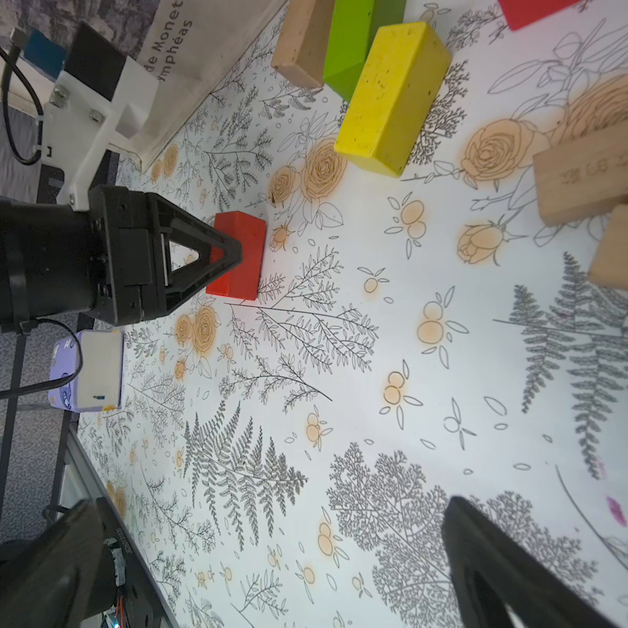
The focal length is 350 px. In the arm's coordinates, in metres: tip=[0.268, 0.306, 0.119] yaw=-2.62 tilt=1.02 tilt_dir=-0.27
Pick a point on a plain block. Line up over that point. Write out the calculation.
Plain block: pixel (626, 166)
Going straight down, the gripper lands at: (441, 464)
Offset right in the image ≈ 0.076 m
Offset up in the image ≈ 0.102 m
Image right, in the arm's axes = (cos(yaw), sin(yaw)) = (cos(-2.62), sin(-2.62)) = (-0.867, -0.498)
Image up, in the arm's axes = (-sin(yaw), cos(yaw)) = (0.498, -0.867)
Move = offset right × image right + offset up × image up = 0.076 × (-0.867, -0.498) + 0.102 × (0.498, -0.867) = (-0.015, -0.126) m
Goal = tip + move = (0.268, 0.306) + (-0.015, -0.126) = (0.253, 0.180) m
Length of the move = √((-0.015)² + (-0.126)²) = 0.127 m
Lined up before the move (within 0.02 m)? 0.127 ≥ 0.02, so no
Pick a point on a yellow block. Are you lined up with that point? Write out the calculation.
Yellow block: pixel (410, 57)
Going straight down, the gripper lands at: (441, 464)
Offset right in the image ≈ 0.014 m (measured in the arm's xy plane; from this camera angle, the point appears left of the landing spot)
Offset up in the image ≈ 0.177 m
Image right, in the arm's axes = (cos(yaw), sin(yaw)) = (cos(-2.62), sin(-2.62)) = (-0.867, -0.498)
Image up, in the arm's axes = (-sin(yaw), cos(yaw)) = (0.498, -0.867)
Move = offset right × image right + offset up × image up = 0.014 × (-0.867, -0.498) + 0.177 × (0.498, -0.867) = (0.076, -0.160) m
Goal = tip + move = (0.268, 0.306) + (0.076, -0.160) = (0.344, 0.146) m
Length of the move = √(0.076² + (-0.160)²) = 0.177 m
Lined up (within 0.02 m)? 0.177 ≥ 0.02, so no
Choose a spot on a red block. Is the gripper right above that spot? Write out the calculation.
Red block: pixel (238, 282)
Going straight down, the gripper lands at: (441, 464)
Offset right in the image ≈ -0.130 m
Offset up in the image ≈ 0.106 m
Image right, in the arm's axes = (cos(yaw), sin(yaw)) = (cos(-2.62), sin(-2.62)) = (-0.867, -0.498)
Image up, in the arm's axes = (-sin(yaw), cos(yaw)) = (0.498, -0.867)
Move = offset right × image right + offset up × image up = -0.130 × (-0.867, -0.498) + 0.106 × (0.498, -0.867) = (0.165, -0.027) m
Goal = tip + move = (0.268, 0.306) + (0.165, -0.027) = (0.433, 0.279) m
Length of the move = √(0.165² + (-0.027)²) = 0.167 m
Lined up (within 0.02 m)? 0.167 ≥ 0.02, so no
